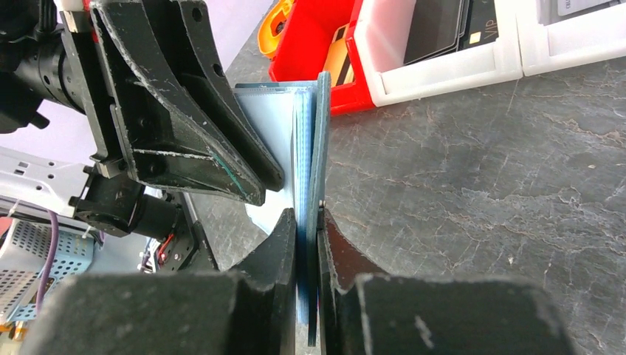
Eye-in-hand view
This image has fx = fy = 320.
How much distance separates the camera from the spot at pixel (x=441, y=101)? Depth: 28.8 centimetres.
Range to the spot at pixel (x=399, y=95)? Somewhere near 28.0 centimetres.
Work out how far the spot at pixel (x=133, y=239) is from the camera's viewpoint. About 63.0 centimetres.
